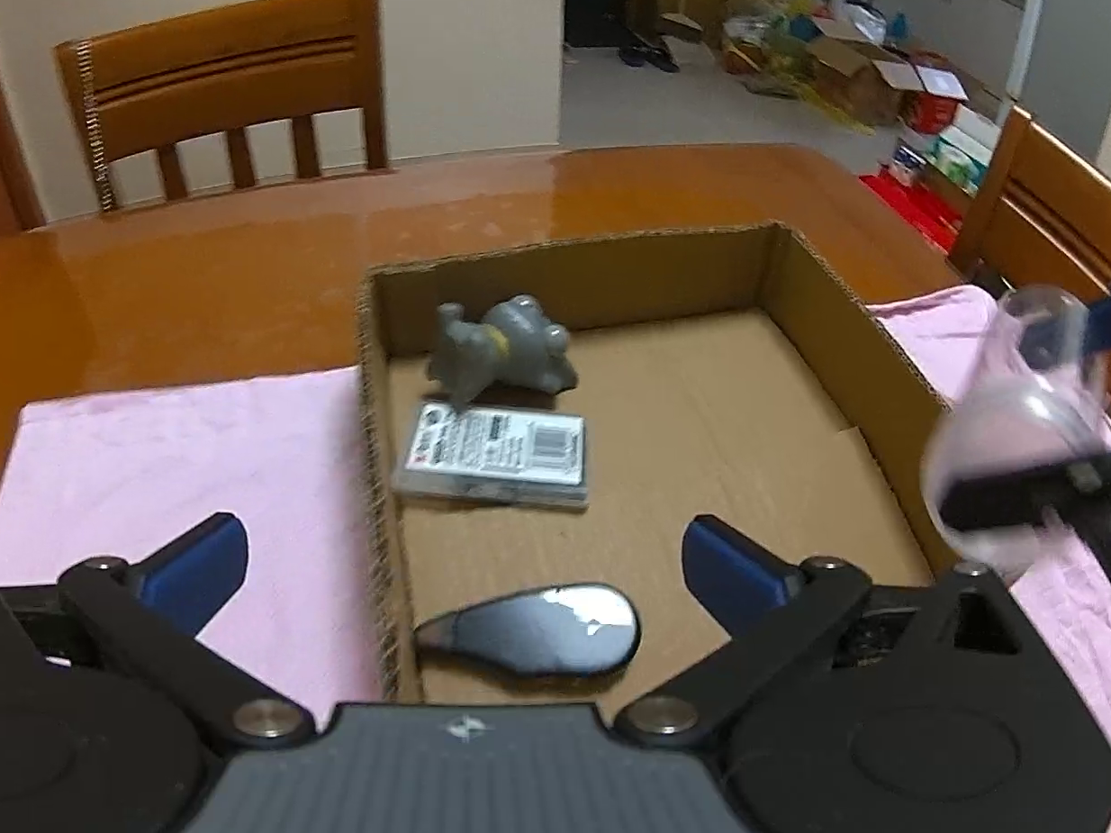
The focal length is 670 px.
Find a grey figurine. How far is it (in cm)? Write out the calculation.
Location: (515, 347)
Endpoints: (430, 360), (568, 338)
Apparent span = √((568 − 430)² + (360 − 338)²) = 140 px
True span ≈ 7.0 cm
Distance = focal length × true span ÷ apparent span = 670 × 7.0 ÷ 140 = 33.5 cm
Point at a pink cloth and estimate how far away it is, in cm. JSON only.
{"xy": [104, 473], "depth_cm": 33.2}
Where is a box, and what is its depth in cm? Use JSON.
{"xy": [740, 387], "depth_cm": 35.3}
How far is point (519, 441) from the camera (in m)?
0.311
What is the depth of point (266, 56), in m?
0.702
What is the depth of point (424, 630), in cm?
24.6
